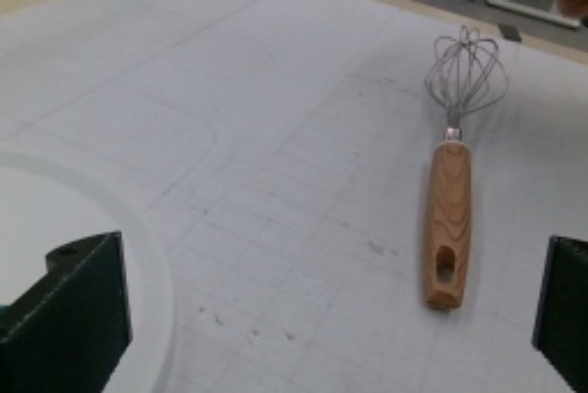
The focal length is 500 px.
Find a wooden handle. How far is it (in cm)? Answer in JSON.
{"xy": [449, 182], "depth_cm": 27.2}
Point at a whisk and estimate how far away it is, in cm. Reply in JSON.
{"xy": [460, 86], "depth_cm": 41.6}
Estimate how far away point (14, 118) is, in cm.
29.3
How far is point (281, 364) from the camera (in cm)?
19.8
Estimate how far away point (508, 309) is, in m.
0.238
